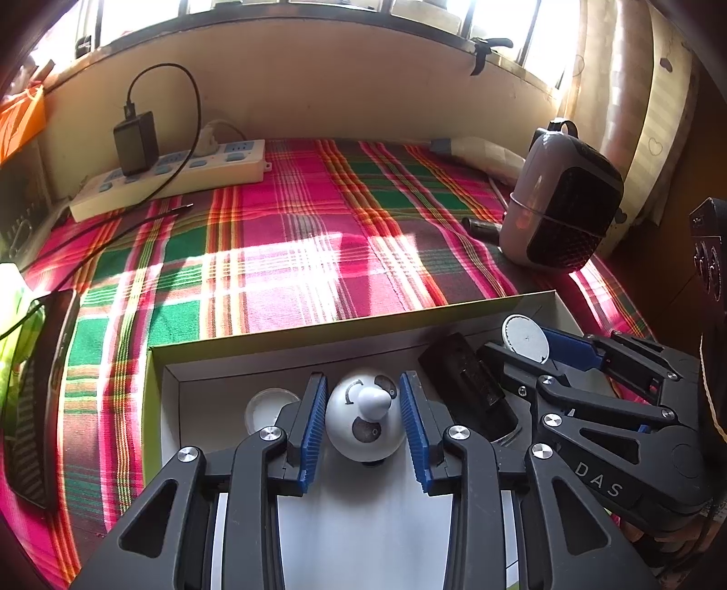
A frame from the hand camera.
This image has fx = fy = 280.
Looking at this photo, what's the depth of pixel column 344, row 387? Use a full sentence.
In camera coordinates, pixel column 344, row 387 has a depth of 11.4 centimeters.
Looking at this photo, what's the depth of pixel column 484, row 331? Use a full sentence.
In camera coordinates, pixel column 484, row 331 has a depth of 16.4 centimeters.
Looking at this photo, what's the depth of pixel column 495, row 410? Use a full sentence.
In camera coordinates, pixel column 495, row 410 has a depth of 11.8 centimeters.
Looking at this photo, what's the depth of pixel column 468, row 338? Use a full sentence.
In camera coordinates, pixel column 468, row 338 has a depth of 16.3 centimeters.
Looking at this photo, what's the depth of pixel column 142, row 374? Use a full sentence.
In camera coordinates, pixel column 142, row 374 has a depth of 11.8 centimeters.
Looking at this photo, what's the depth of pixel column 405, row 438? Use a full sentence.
In camera coordinates, pixel column 405, row 438 has a depth of 12.5 centimeters.
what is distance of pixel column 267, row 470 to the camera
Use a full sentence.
The depth of pixel column 267, row 470 is 6.5 centimeters.
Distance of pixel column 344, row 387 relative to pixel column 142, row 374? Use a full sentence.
The direct distance between pixel column 142, row 374 and pixel column 344, row 387 works out to 11.6 centimeters.
